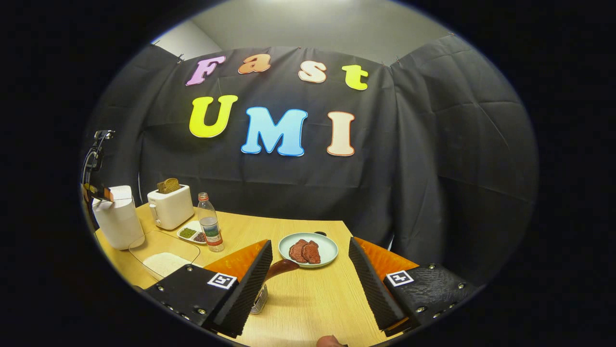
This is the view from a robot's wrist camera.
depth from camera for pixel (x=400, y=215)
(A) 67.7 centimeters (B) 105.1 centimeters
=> A
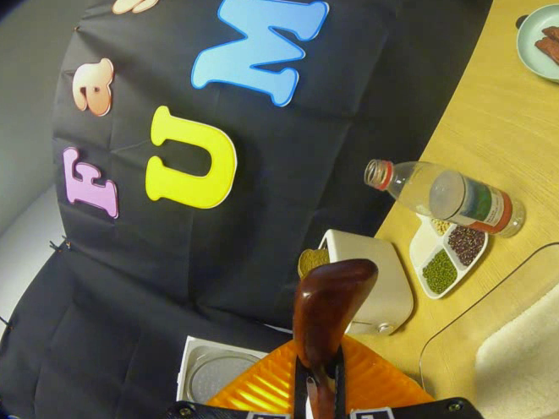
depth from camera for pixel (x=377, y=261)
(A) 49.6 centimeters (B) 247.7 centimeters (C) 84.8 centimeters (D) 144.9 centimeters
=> A
